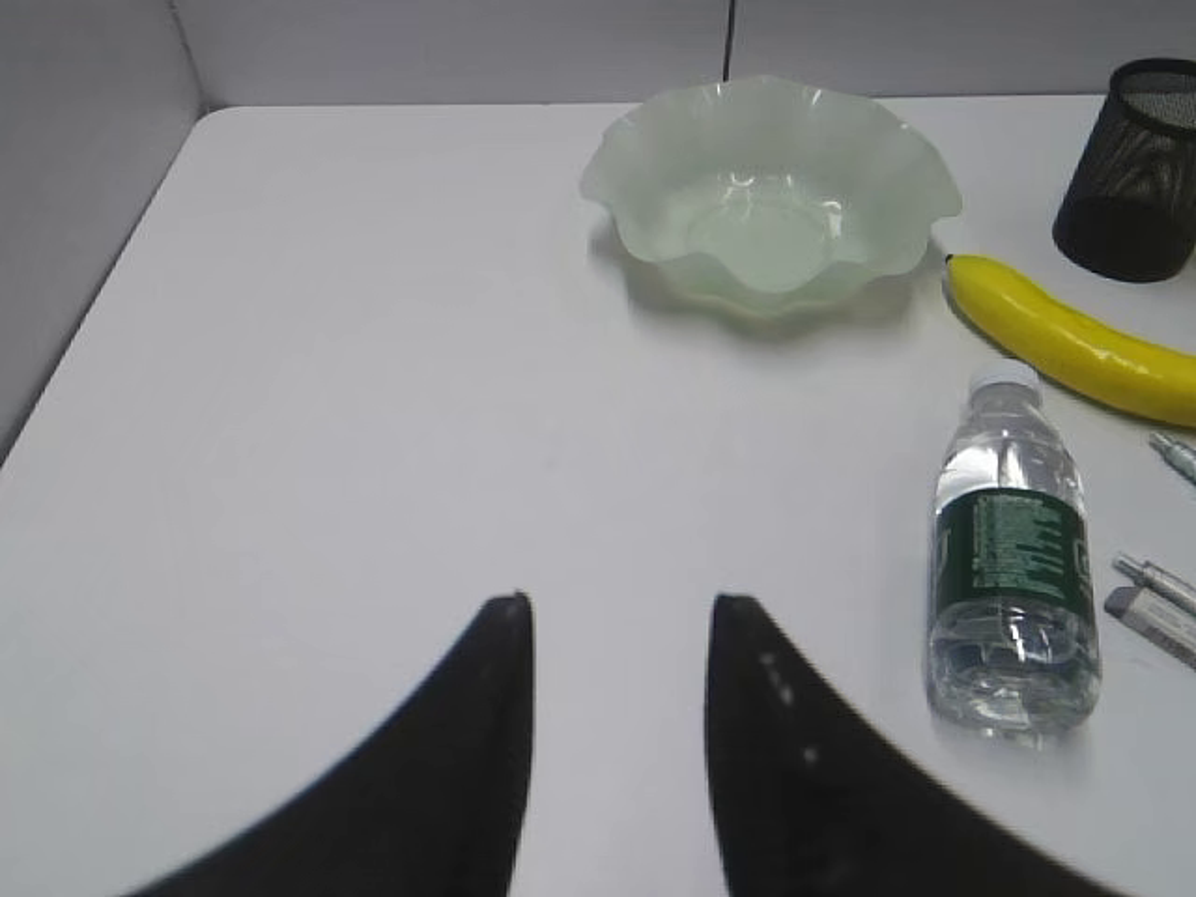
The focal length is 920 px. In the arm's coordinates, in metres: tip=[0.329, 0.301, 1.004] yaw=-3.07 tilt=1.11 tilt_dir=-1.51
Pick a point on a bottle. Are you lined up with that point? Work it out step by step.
Bottle: pixel (1010, 554)
Where the gripper would land if lowered straight down: below the picture
Gap right in the picture ≈ 0.151 m
Gap up in the picture ≈ 0.138 m
Picture right, in the arm's axes = (cos(yaw), sin(yaw)) = (cos(-3.07), sin(-3.07)) = (-0.997, -0.072)
Picture up, in the arm's axes = (-sin(yaw), cos(yaw)) = (0.072, -0.997)
Move = gap right * picture right + gap up * picture up = 0.151 * (-0.997, -0.072) + 0.138 * (0.072, -0.997) = (-0.141, -0.148) m
Goal = tip + move = (0.329, 0.301) + (-0.141, -0.148) = (0.188, 0.153) m
Distance to move = sqrt((-0.141)^2 + (-0.148)^2) = 0.204 m
Lined up (within 0.02 m)? 0.204 >= 0.02, so no
